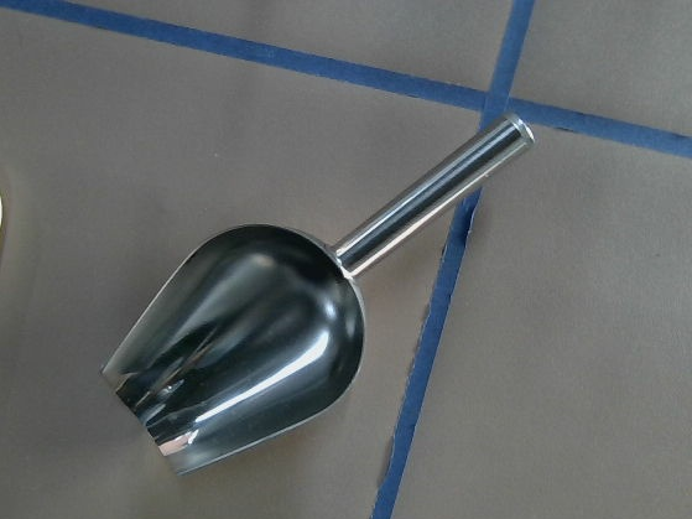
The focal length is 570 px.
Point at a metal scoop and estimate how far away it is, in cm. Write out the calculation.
Location: (244, 347)
Opposite edges: (140, 420), (525, 126)
Apparent span = √((525 - 140)² + (420 - 126)²) = 484 px
Real span ≈ 23.9 cm
Distance = focal length · real span / apparent span = 570 · 23.9 / 484 = 28.1 cm
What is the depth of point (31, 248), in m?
0.322
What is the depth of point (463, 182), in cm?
24.3
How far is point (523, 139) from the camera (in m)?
0.234
